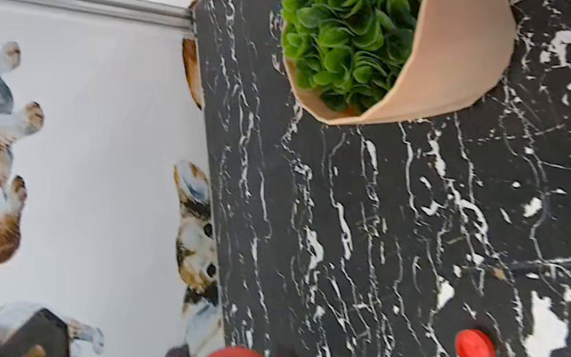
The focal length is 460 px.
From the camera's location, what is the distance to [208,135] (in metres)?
0.725

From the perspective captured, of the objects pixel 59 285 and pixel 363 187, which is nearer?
pixel 363 187

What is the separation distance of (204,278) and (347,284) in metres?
0.347

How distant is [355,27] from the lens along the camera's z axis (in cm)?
30.1

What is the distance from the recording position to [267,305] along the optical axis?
60.3 centimetres

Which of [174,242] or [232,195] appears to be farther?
[174,242]

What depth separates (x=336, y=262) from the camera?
0.498m

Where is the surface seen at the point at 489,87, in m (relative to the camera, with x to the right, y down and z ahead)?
(0.145, -0.063, 0.339)

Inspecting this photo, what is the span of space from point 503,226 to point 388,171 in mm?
110

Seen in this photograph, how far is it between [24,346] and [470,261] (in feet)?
1.006

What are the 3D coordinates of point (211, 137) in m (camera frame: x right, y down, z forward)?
(-0.121, -0.063, 0.722)

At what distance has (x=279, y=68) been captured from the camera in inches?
22.50

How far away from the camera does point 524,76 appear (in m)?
0.332

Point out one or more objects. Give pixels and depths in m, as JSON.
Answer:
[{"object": "round red cap", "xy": [475, 350], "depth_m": 0.374}]

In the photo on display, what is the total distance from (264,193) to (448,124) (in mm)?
281

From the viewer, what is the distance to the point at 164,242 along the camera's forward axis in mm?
736

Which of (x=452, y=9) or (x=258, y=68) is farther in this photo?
(x=258, y=68)

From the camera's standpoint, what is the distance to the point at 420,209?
0.410m
